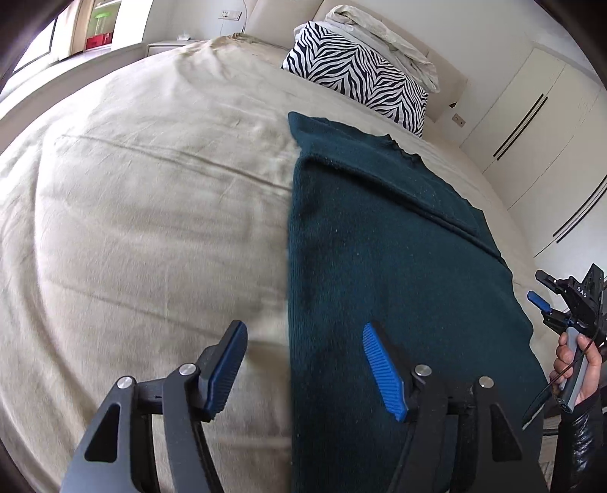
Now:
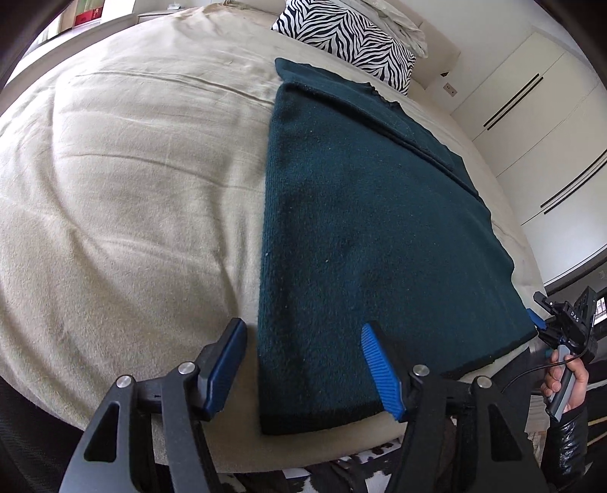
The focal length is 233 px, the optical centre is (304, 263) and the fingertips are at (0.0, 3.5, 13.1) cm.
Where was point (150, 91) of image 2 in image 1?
[138, 180]
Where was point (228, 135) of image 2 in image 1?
[239, 259]
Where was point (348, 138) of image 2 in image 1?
[376, 230]
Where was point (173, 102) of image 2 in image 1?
[166, 204]
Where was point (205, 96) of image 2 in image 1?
[206, 188]
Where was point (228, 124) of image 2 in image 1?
[238, 241]
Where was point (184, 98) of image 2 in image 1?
[180, 196]
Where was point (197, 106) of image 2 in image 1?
[197, 210]
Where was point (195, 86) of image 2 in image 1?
[194, 170]
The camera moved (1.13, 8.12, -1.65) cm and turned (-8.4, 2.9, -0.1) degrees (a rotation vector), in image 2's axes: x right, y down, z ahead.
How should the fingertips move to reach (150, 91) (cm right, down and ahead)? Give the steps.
Same point in image 1: (138, 180)
Lens distortion: too large to triangulate
Depth by eye ≈ 14.2 cm
Right of the camera ≈ -15.1 cm
Down from the camera ≈ -16.9 cm
Offset = (right, down, depth) − fingertips = (-15.1, -16.9, 14.2) − (0.0, 3.5, 13.1) = (-15.1, -20.4, 1.1) cm
Between the fingers? no
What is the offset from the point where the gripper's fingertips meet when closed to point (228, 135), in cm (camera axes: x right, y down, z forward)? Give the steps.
Same point in image 1: (239, 259)
Lens distortion: too large to triangulate
Depth by eye ≈ 16.4 cm
Right of the camera ≈ -6.2 cm
Down from the camera ≈ -10.6 cm
Offset = (right, down, depth) − fingertips = (-6.2, -10.6, 16.4) − (0.0, 3.5, 13.1) = (-6.2, -14.1, 3.3) cm
Between the fingers? no
